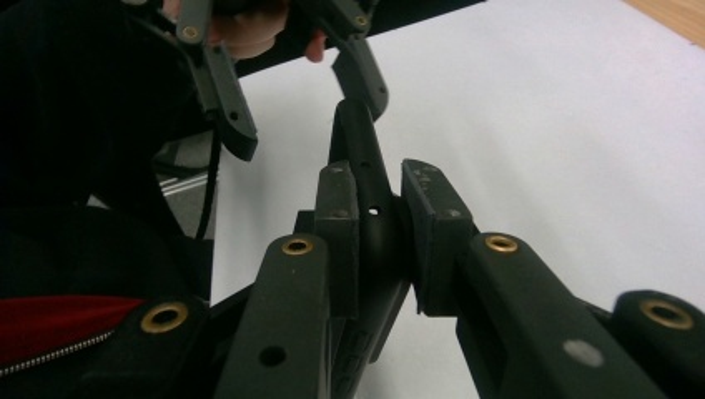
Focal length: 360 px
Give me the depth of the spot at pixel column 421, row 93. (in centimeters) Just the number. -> 39.7
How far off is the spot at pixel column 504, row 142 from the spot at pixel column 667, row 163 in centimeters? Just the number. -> 12.0
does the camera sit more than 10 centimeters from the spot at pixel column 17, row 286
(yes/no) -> yes
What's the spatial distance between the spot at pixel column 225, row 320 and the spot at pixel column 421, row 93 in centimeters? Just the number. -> 37.1
